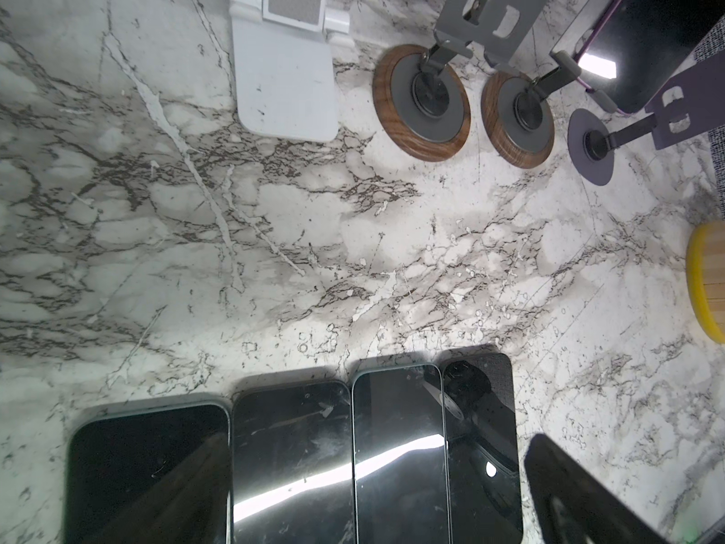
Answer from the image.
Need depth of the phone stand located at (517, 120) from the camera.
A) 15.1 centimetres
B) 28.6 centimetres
B
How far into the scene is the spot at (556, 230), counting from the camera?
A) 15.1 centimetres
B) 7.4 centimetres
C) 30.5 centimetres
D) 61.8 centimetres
C
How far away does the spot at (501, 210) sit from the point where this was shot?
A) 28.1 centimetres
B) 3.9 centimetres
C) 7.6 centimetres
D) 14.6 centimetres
A
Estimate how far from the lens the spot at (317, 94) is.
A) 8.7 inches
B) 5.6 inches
A
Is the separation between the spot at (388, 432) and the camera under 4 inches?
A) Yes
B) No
B
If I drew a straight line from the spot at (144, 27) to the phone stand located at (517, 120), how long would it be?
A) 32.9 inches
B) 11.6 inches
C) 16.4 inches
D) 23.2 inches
B
